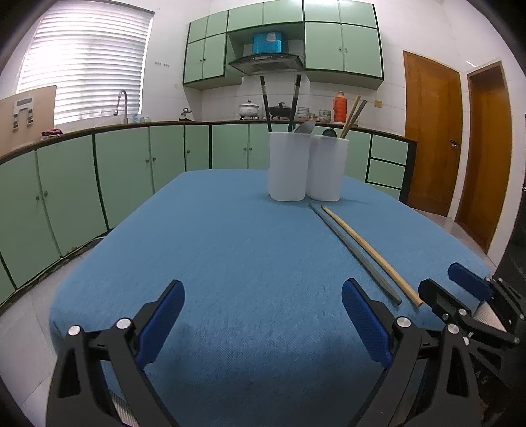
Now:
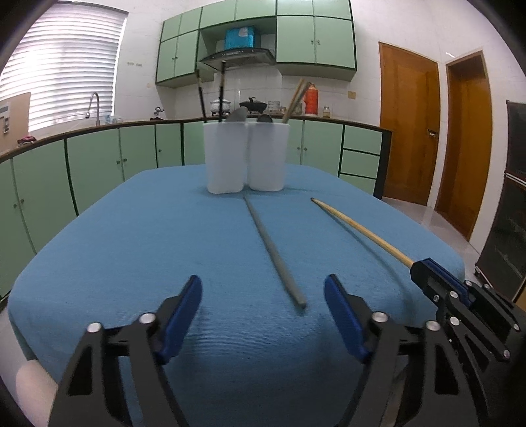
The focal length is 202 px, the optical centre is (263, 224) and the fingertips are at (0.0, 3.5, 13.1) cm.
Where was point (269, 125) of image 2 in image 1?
[333, 139]
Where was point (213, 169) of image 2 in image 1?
[275, 177]
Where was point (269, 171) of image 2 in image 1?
[329, 182]
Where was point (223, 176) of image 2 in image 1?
[286, 185]
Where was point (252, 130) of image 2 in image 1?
[317, 142]
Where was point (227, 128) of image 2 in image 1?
[296, 139]
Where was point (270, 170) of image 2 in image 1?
[330, 182]
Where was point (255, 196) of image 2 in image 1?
[318, 205]
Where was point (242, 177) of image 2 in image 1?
[304, 186]
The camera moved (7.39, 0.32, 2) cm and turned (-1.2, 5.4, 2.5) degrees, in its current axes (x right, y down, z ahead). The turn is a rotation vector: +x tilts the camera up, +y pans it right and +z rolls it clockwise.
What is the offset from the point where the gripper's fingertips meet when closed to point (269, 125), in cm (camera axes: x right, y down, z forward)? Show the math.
In image 1: (333, 139)
Lens distortion: too large to triangulate
Depth by eye ≈ 30.2 cm
Right of the camera ≈ 1.0 cm
Down from the camera ≈ -16.1 cm
From the fingertips = (right, down, depth) - fingertips = (1.0, -16.1, 30.2) - (0.0, 3.5, 13.1) = (1.0, -19.6, 17.1) cm
Between the fingers? no
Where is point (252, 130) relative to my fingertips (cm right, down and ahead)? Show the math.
In image 1: (317, 142)
Lens distortion: too large to triangulate
Depth by eye ≈ 30.5 cm
Right of the camera ≈ -1.7 cm
Down from the camera ≈ -15.4 cm
From the fingertips = (right, down, depth) - fingertips = (-1.7, -15.4, 30.5) - (0.0, 3.5, 13.1) = (-1.7, -18.9, 17.4) cm
Between the fingers? no
